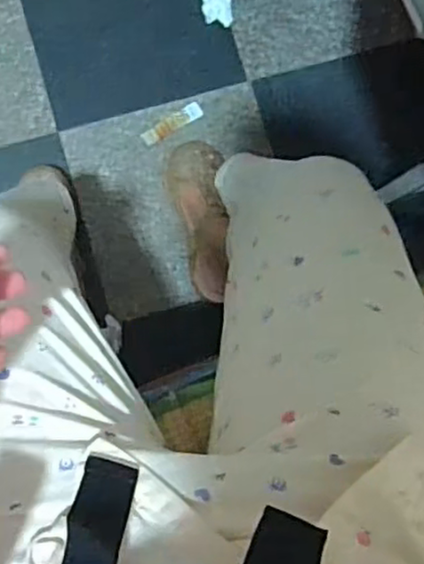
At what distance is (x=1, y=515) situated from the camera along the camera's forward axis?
0.40 metres

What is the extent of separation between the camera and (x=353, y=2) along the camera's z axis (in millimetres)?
1061

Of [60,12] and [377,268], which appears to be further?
[60,12]

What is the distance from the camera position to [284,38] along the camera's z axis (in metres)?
1.05

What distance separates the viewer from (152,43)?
1025 mm

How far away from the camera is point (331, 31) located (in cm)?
105.5

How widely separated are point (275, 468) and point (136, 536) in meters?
0.09

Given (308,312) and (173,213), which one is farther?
(173,213)

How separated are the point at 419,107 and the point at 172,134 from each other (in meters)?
0.35

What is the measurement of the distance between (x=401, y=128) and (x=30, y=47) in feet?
1.85

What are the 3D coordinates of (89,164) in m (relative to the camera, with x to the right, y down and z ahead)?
(-0.184, -0.177, 0.992)

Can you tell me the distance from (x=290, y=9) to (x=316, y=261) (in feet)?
2.33

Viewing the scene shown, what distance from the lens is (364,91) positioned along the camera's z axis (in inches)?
37.79

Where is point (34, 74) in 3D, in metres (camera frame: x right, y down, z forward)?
(-0.272, -0.319, 1.001)

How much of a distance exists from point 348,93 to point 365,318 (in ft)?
2.00

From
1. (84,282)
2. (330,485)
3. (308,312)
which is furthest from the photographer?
(84,282)

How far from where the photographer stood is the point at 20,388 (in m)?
0.43

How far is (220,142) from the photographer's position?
3.342 feet

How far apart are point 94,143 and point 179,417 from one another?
0.58m

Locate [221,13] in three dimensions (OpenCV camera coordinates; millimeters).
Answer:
(15, -417, 1029)

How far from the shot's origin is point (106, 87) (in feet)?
3.32

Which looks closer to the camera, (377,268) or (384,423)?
(384,423)

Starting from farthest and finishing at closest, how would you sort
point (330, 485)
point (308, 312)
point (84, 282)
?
point (84, 282) → point (308, 312) → point (330, 485)
